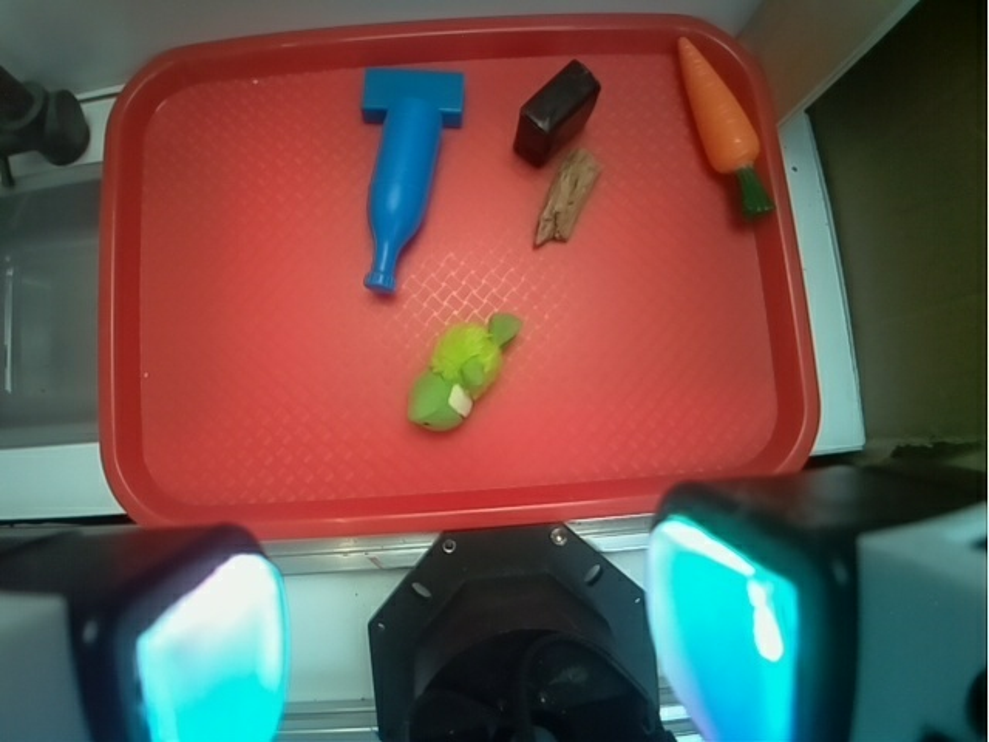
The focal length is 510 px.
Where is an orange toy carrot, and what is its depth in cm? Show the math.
Pixel: (722, 101)
Endpoints: (698, 135), (747, 116)
Size in pixels = √((747 − 698)² + (135 − 116)²) = 53 px
Physical size ≈ 3.0 cm
Depth = focal length × physical size / size in pixels = 510 × 3.0 / 53 = 28.9 cm
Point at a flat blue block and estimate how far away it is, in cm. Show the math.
Pixel: (413, 93)
Endpoints: (364, 95), (464, 100)
Size in pixels = √((464 − 364)² + (100 − 95)²) = 100 px
Physical size ≈ 6.0 cm
Depth = focal length × physical size / size in pixels = 510 × 6.0 / 100 = 30.6 cm
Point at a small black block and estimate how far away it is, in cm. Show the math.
Pixel: (558, 113)
Endpoints: (516, 153), (594, 75)
Size in pixels = √((594 − 516)² + (153 − 75)²) = 110 px
Physical size ≈ 5.8 cm
Depth = focal length × physical size / size in pixels = 510 × 5.8 / 110 = 26.9 cm
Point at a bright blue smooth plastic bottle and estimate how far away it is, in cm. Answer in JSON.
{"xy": [401, 184], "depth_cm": 27.9}
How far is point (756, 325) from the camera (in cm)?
29.9
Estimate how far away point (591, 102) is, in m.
0.271
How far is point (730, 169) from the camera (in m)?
0.295
